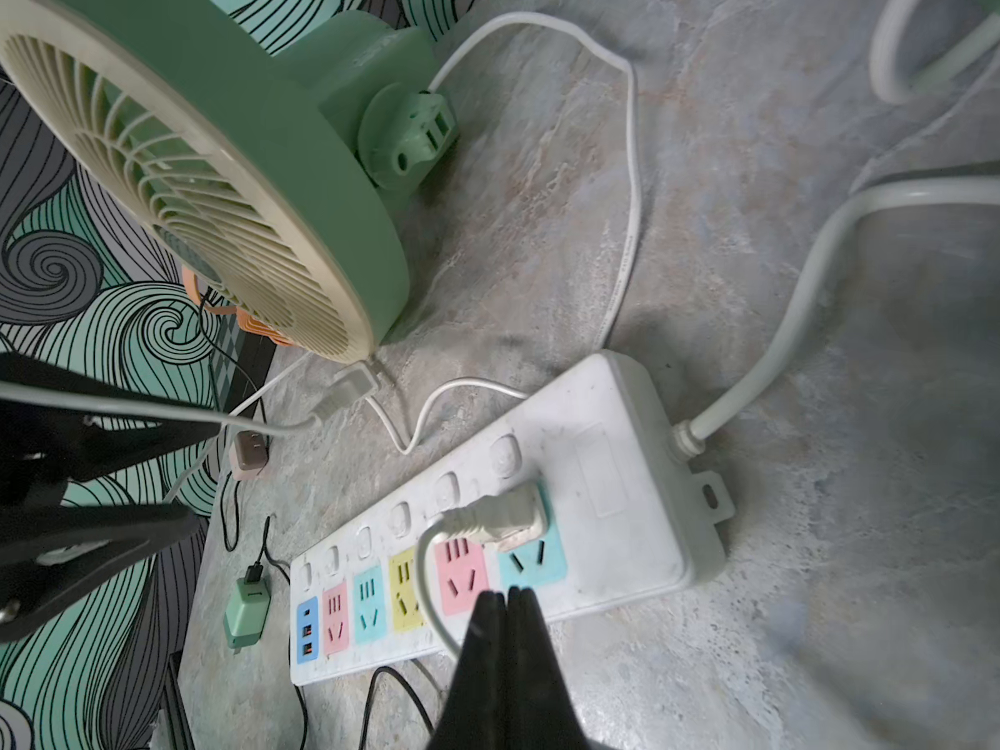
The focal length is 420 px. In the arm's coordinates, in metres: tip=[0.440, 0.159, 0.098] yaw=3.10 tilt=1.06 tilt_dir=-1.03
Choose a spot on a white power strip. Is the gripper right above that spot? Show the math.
White power strip: at (631, 542)
Spot straight below the gripper: (623, 590)
Gap right in the image ≈ 0.005 m
Gap up in the image ≈ 0.013 m
Image right, in the arm's axes = (cos(yaw), sin(yaw)) = (cos(3.10), sin(3.10)) = (-0.999, 0.042)
Image up, in the arm's axes = (-sin(yaw), cos(yaw)) = (-0.042, -0.999)
Move = gap right × image right + gap up × image up = 0.005 × (-0.999, 0.042) + 0.013 × (-0.042, -0.999) = (-0.006, -0.013) m
Goal = tip + move = (0.440, 0.159) + (-0.006, -0.013) = (0.434, 0.146) m
Length of the move = √((-0.006)² + (-0.013)²) = 0.014 m
Lined up (within 0.02 m)? 0.014 < 0.02, so yes
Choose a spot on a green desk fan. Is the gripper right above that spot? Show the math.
Green desk fan: at (260, 154)
Spot straight below the gripper: (623, 590)
Gap right in the image ≈ -0.093 m
Gap up in the image ≈ 0.153 m
Image right, in the arm's axes = (cos(yaw), sin(yaw)) = (cos(3.10), sin(3.10)) = (-0.999, 0.042)
Image up, in the arm's axes = (-sin(yaw), cos(yaw)) = (-0.042, -0.999)
Move = gap right × image right + gap up × image up = -0.093 × (-0.999, 0.042) + 0.153 × (-0.042, -0.999) = (0.086, -0.157) m
Goal = tip + move = (0.440, 0.159) + (0.086, -0.157) = (0.526, 0.002) m
Length of the move = √(0.086² + (-0.157)²) = 0.179 m
Lined up (within 0.02 m)? 0.179 ≥ 0.02, so no
